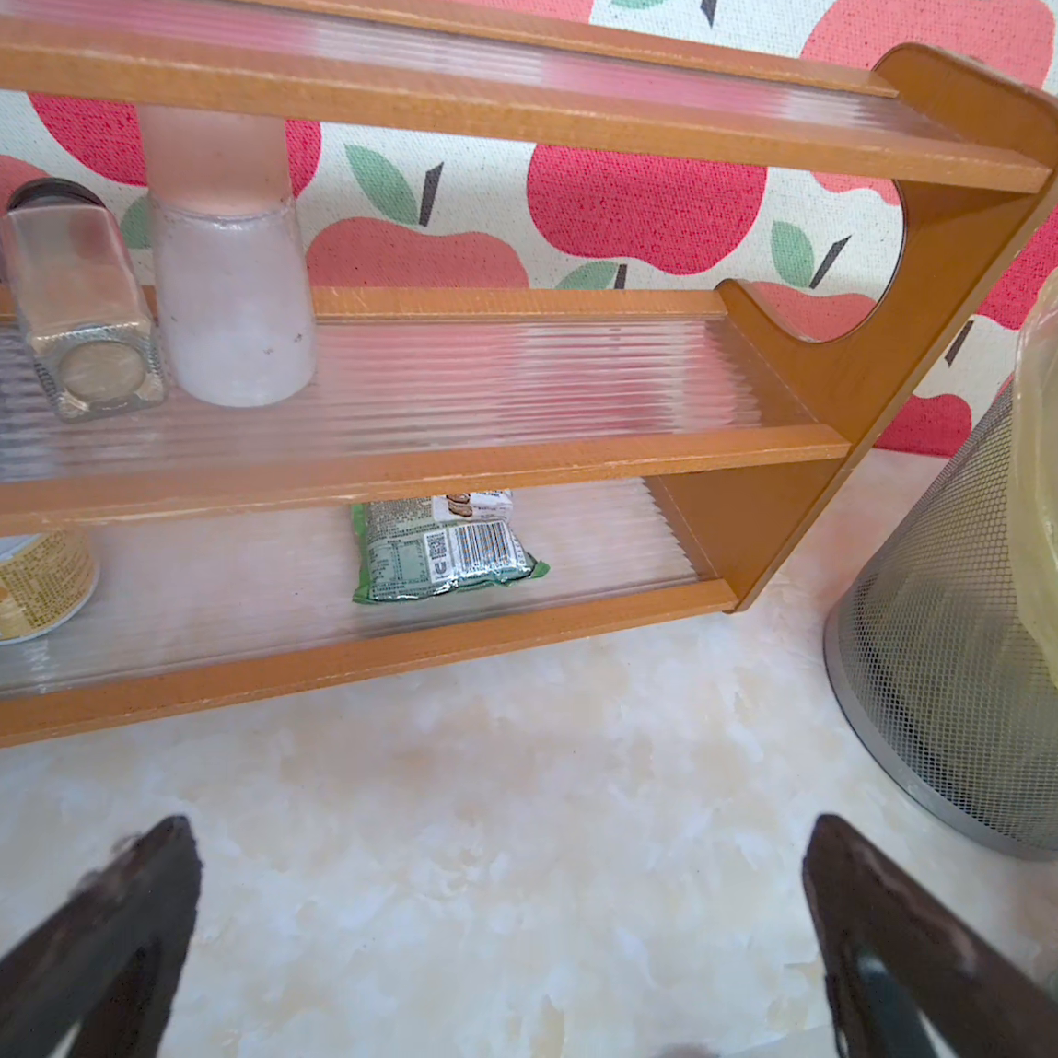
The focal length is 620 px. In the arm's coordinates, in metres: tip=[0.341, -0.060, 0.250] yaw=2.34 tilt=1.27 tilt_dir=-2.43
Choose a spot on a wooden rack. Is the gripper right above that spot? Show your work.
Wooden rack: at (733, 419)
Going straight down, the gripper lands at: (400, 1051)
Offset right in the picture ≈ 0.143 m
Offset up in the picture ≈ 0.234 m
Picture right, in the arm's axes = (cos(yaw), sin(yaw)) = (cos(2.34), sin(2.34)) = (-0.696, 0.718)
Picture up, in the arm's axes = (-sin(yaw), cos(yaw)) = (-0.718, -0.696)
Move = offset right × picture right + offset up × picture up = 0.143 × (-0.696, 0.718) + 0.234 × (-0.718, -0.696) = (-0.268, -0.060) m
Target = tip + move = (0.341, -0.060) + (-0.268, -0.060) = (0.073, -0.120) m
Distance to move = √((-0.268)² + (-0.060)²) = 0.275 m
Lined up (within 0.02 m)? 0.275 ≥ 0.02, so no
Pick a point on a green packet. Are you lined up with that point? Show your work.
Green packet: at (438, 545)
Going straight down, the gripper lands at: (400, 1051)
Offset right in the picture ≈ -0.005 m, ignoring height (the point only appears right of the landing spot because of the viewpoint)
Offset up in the picture ≈ 0.222 m
Picture right, in the arm's axes = (cos(yaw), sin(yaw)) = (cos(2.34), sin(2.34)) = (-0.696, 0.718)
Picture up, in the arm's axes = (-sin(yaw), cos(yaw)) = (-0.718, -0.696)
Move = offset right × picture right + offset up × picture up = -0.005 × (-0.696, 0.718) + 0.222 × (-0.718, -0.696) = (-0.156, -0.158) m
Target = tip + move = (0.341, -0.060) + (-0.156, -0.158) = (0.185, -0.218) m
Distance to move = √((-0.156)² + (-0.158)²) = 0.222 m
Lined up (within 0.02 m)? 0.222 ≥ 0.02, so no
